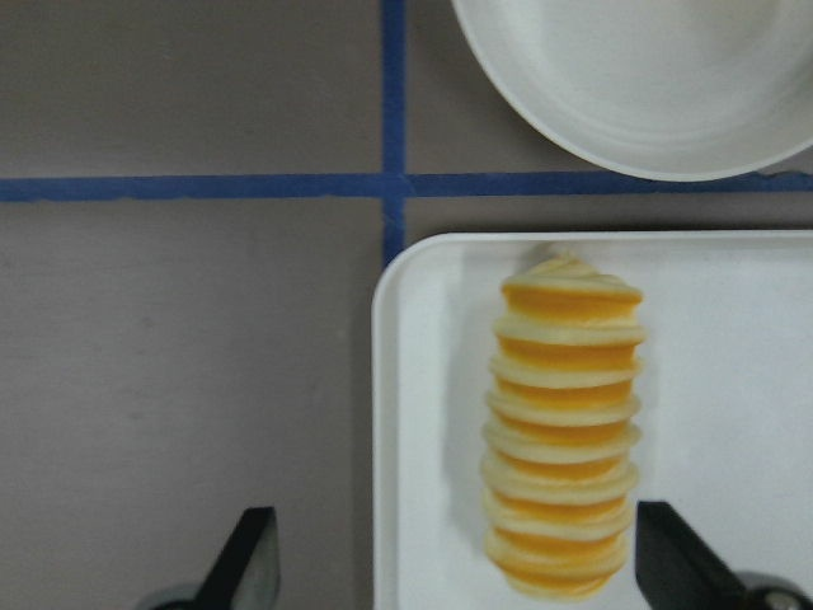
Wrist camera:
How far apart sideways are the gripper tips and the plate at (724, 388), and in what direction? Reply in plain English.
The lateral move that lines the hand up with the plate at (724, 388) is 12.9 centimeters to the right.
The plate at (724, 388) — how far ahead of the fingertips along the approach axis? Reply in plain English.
Counting only the direction the gripper points, the plate at (724, 388) is ahead of the jaw tips by 10.7 centimeters.
